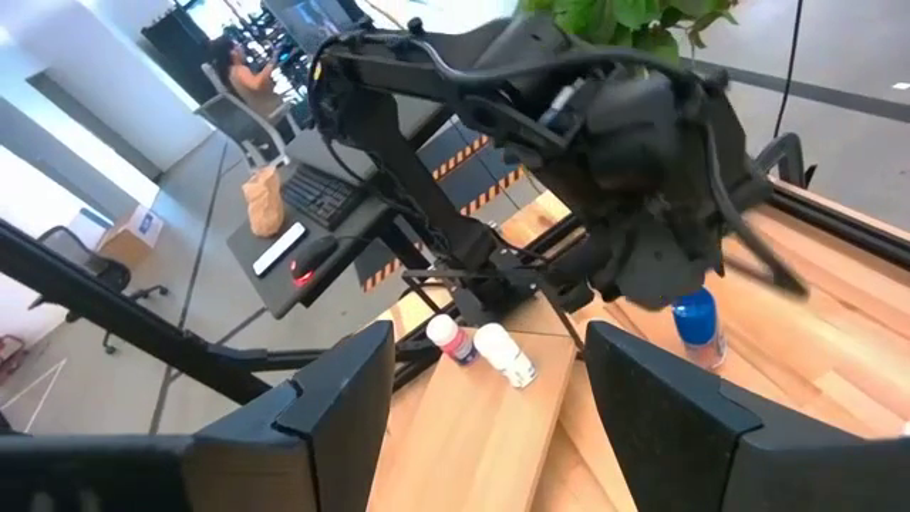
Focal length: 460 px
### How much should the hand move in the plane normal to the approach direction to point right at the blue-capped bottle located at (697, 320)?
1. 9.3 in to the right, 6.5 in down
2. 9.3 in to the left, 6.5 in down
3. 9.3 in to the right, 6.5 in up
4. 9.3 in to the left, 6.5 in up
1

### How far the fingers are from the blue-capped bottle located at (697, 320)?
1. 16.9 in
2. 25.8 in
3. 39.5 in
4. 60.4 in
1

